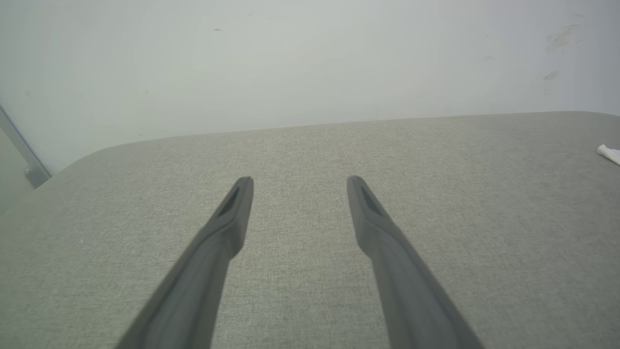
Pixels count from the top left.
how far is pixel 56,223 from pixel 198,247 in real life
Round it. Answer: The distance from pixel 198,247 to pixel 56,223 is 13 inches.
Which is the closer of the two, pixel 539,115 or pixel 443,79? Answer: In the comparison between pixel 539,115 and pixel 443,79, the closer to the camera is pixel 539,115.
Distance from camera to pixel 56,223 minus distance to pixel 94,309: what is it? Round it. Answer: Depth-wise, pixel 56,223 exceeds pixel 94,309 by 3 inches.
